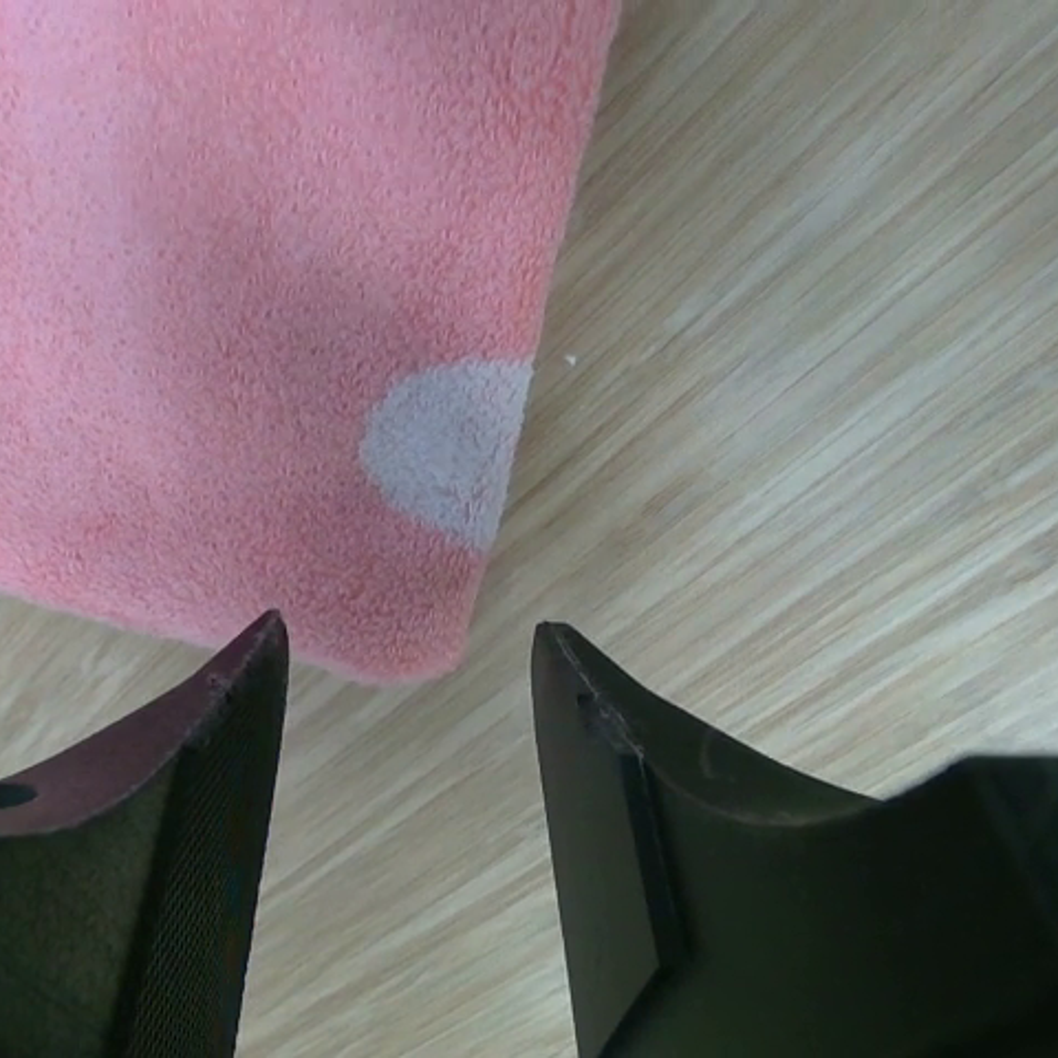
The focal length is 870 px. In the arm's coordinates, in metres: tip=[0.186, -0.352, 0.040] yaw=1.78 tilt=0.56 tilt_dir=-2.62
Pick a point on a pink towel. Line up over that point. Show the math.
Pink towel: at (137, 307)
Where the gripper would land: (434, 599)
Gap right in the image ≈ -0.050 m
Gap up in the image ≈ 0.055 m
Image right, in the arm's axes = (cos(yaw), sin(yaw)) = (cos(1.78), sin(1.78)) = (-0.208, 0.978)
Image up, in the arm's axes = (-sin(yaw), cos(yaw)) = (-0.978, -0.208)
Move = gap right × image right + gap up × image up = -0.050 × (-0.208, 0.978) + 0.055 × (-0.978, -0.208) = (-0.043, -0.060) m
New position = tip + move = (0.186, -0.352) + (-0.043, -0.060) = (0.143, -0.412) m
Length of the move = √((-0.043)² + (-0.060)²) = 0.074 m
Already lined up (within 0.02 m)? 0.074 ≥ 0.02, so no
